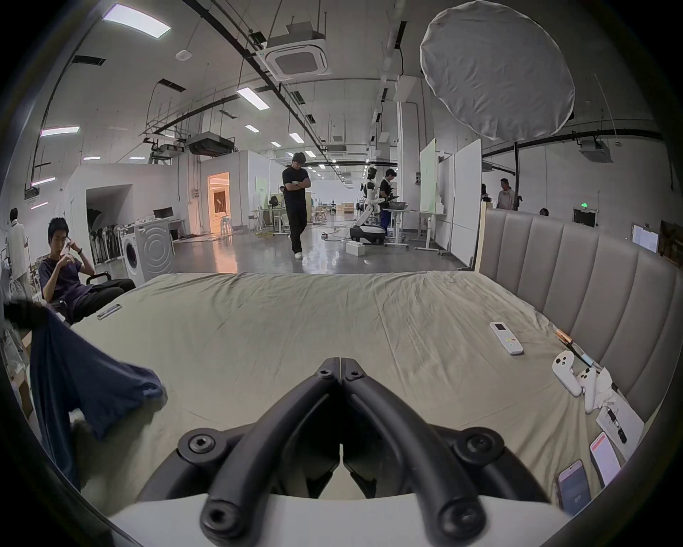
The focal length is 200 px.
**Okay, the spot at (383, 193) versus the spot at (268, 165): which one's closer to the camera?
[A] the spot at (268, 165)
[B] the spot at (383, 193)**
B

**How far from the camera would you say the spot at (506, 352) is?
[A] 37.9 centimetres
[B] 71.2 centimetres
[C] 20.1 centimetres**
A

**How far off is the spot at (383, 193) from the spot at (459, 349)?
[A] 393.4 centimetres
[B] 727.8 centimetres**
A

**depth from camera for the spot at (459, 349)
[A] 130.7 centimetres
[B] 62.1 centimetres
[C] 90.1 centimetres
[D] 42.8 centimetres**
D

